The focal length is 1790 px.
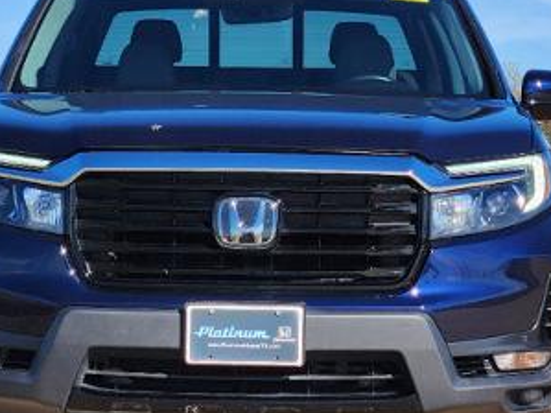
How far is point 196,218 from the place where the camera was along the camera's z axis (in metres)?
5.59

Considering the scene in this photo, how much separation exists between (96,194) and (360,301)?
89 centimetres

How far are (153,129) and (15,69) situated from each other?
4.40ft

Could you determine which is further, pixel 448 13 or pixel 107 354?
pixel 448 13

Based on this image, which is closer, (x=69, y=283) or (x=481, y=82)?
(x=69, y=283)

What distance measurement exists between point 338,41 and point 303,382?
1.97 m

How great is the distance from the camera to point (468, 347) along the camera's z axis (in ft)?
18.3

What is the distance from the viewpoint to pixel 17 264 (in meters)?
5.57

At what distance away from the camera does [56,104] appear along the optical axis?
623 cm

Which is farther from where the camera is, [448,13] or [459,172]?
[448,13]

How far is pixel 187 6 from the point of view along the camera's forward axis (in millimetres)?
7253

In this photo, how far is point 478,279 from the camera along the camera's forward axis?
5.59 metres

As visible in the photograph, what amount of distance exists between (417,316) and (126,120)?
114 centimetres

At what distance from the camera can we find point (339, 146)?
5635mm

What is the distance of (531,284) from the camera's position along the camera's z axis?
5.70m

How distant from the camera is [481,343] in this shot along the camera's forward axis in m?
5.60

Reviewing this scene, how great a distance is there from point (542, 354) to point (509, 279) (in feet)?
0.97

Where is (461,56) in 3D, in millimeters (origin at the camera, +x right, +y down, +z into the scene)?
(741, -598, 7162)

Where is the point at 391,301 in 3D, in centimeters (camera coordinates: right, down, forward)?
(36, 29, 550)

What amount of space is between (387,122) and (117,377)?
121 centimetres

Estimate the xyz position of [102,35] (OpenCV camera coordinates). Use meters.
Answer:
(-0.70, -0.69, 7.21)
